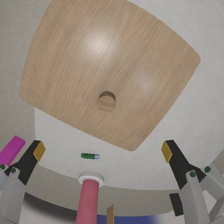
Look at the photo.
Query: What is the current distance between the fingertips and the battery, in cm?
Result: Something like 22.3 cm.
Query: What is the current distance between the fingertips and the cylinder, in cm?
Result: Something like 11.9 cm.
